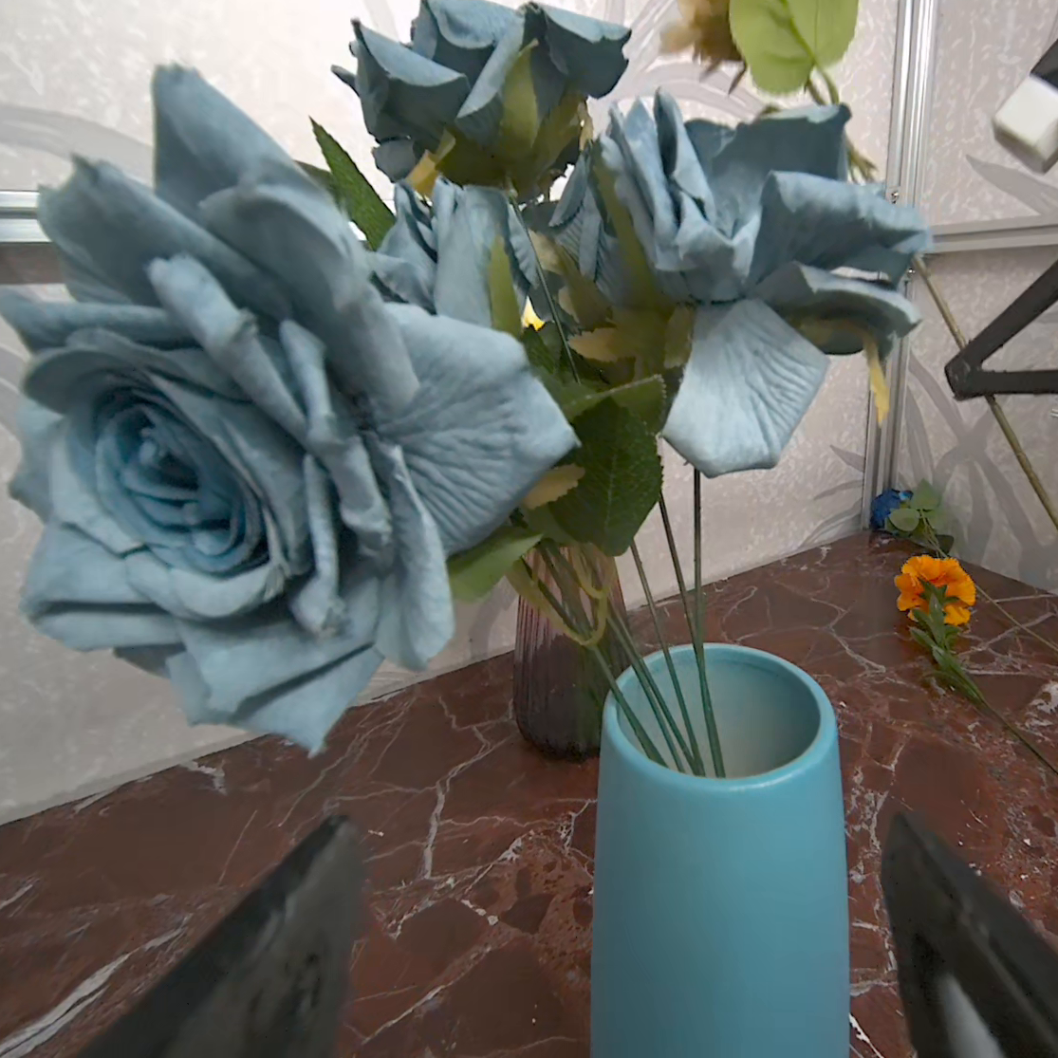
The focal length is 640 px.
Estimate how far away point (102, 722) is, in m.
0.514
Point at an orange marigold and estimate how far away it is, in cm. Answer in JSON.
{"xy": [941, 575], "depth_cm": 66.4}
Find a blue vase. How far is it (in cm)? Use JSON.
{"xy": [719, 857], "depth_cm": 16.4}
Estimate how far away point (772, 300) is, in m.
0.151
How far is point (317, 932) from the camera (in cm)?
8.1
